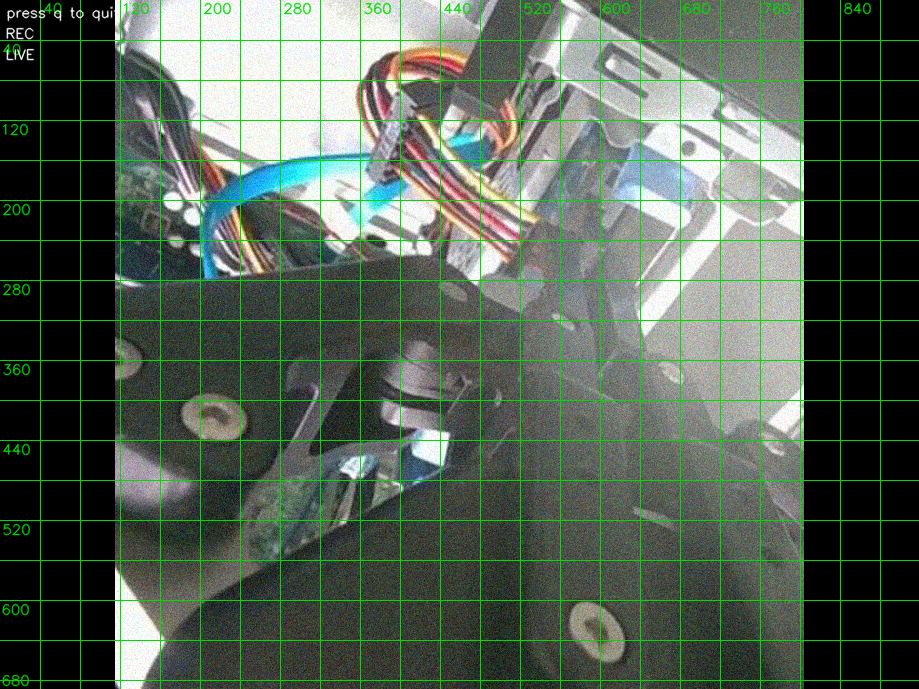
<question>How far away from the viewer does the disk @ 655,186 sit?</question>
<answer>6 inches.</answer>
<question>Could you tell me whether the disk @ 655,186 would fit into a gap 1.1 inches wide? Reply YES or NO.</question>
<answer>YES.</answer>
